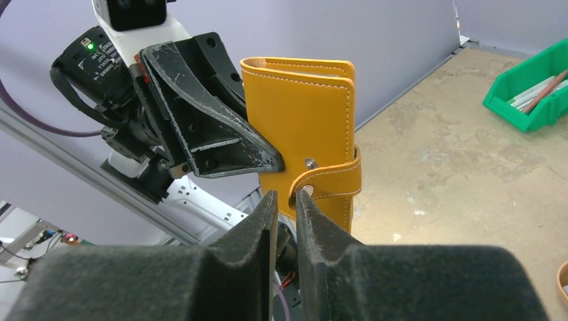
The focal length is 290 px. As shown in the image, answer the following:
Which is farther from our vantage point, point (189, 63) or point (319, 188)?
point (189, 63)

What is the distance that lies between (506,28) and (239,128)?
854 millimetres

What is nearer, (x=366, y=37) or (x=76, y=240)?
(x=366, y=37)

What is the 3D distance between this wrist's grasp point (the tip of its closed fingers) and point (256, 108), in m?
0.060

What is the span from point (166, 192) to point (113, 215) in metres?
0.467

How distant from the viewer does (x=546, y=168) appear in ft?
1.709

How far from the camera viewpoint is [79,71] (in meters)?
0.238

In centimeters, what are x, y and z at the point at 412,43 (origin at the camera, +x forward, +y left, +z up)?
(83.2, -35.3, 35.1)

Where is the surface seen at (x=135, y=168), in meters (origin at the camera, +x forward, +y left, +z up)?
(0.504, 0.268, -0.006)

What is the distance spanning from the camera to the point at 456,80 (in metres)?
0.768

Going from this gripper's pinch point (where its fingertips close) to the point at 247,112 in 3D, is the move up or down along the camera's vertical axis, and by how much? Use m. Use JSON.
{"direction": "up", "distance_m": 0.049}

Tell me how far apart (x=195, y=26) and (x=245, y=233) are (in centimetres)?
65.6

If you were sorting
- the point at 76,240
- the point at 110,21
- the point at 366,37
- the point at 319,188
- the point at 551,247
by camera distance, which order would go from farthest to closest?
the point at 76,240 > the point at 366,37 > the point at 551,247 > the point at 110,21 > the point at 319,188

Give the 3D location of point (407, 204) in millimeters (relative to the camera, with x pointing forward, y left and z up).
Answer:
(622, -253, -84)

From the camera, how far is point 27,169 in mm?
732

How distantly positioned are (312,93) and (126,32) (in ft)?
0.499

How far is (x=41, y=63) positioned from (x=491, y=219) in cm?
90.2

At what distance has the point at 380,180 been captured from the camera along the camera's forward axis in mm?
699

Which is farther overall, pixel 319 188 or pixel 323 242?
pixel 319 188

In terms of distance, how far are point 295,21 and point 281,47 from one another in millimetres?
66

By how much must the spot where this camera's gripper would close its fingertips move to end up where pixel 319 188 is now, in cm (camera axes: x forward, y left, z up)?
(1.0, -1.8, 0.3)

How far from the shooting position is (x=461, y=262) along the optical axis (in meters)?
0.033

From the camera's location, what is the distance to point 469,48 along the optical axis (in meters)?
0.822

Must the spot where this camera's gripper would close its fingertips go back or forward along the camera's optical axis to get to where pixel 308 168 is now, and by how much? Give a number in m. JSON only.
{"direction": "forward", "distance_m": 0.022}

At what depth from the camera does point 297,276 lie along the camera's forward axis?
642mm

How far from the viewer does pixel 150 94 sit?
21.0 centimetres

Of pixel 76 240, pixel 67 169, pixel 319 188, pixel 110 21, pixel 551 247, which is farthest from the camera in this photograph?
pixel 76 240
